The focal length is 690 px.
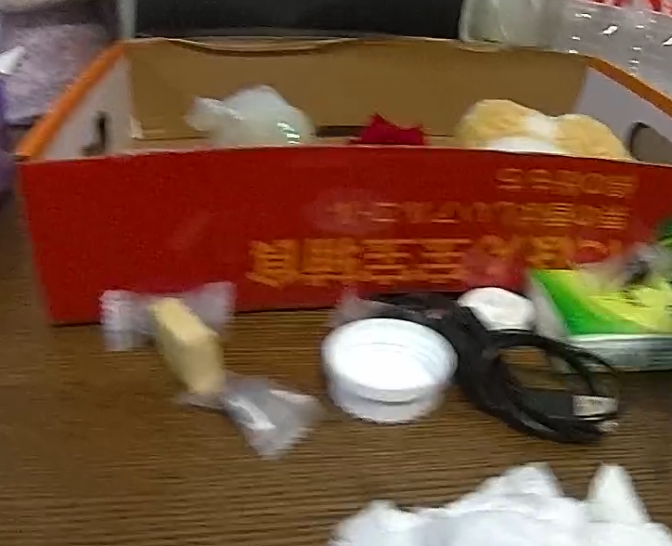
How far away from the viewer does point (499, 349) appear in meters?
0.24

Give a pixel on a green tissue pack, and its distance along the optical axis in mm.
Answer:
[616, 320], 250 mm

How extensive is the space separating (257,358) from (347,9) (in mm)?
355

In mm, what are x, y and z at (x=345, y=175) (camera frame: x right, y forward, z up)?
(3, 252, 35)

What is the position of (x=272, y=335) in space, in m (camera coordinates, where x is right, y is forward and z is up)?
(-0.025, 0.268, -0.024)

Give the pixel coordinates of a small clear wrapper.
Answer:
[264,413]

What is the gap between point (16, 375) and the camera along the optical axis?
24.3cm

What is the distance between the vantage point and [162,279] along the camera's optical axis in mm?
265

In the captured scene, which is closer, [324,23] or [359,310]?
[359,310]

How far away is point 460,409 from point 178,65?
318 mm

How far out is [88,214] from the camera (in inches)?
9.73

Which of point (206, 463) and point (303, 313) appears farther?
point (303, 313)

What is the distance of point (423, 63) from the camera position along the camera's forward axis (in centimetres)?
46.0

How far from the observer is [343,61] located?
0.45 metres

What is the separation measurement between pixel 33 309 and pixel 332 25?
1.117ft

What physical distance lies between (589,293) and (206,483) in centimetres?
16.5

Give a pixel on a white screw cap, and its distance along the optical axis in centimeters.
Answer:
(389, 376), 22.2 centimeters

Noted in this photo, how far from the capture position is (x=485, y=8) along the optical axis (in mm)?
604

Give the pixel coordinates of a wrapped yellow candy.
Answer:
(185, 348)

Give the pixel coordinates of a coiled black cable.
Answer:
[542,385]

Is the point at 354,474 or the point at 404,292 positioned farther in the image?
the point at 404,292

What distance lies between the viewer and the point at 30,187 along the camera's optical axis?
23.9 centimetres
